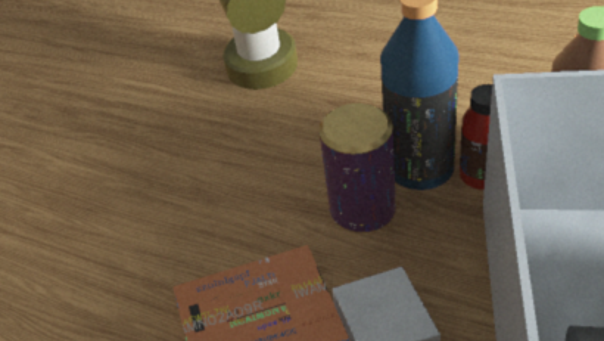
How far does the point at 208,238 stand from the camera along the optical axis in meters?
0.782

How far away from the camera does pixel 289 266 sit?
0.731 meters

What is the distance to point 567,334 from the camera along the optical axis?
0.626 m

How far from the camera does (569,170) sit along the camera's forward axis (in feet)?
2.370

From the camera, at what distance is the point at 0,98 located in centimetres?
99.1
